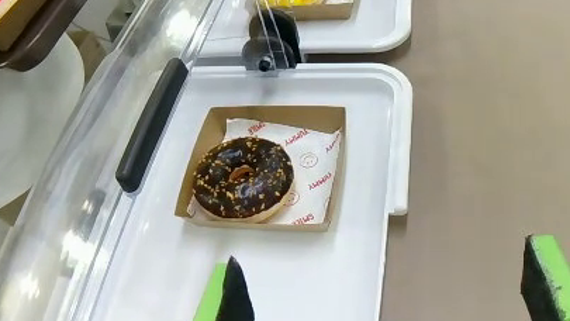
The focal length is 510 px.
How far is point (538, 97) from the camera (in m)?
0.518
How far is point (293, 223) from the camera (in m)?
0.446
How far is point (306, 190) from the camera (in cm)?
46.7
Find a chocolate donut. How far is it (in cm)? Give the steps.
Location: (244, 178)
Edge pixels: (195, 174), (292, 183)
Size in pixels = √((292 - 195)² + (183 - 174)²) = 97 px
Real size ≈ 9.0 cm
Depth = focal length · real size / size in pixels = 510 · 9.0 / 97 = 47.3 cm
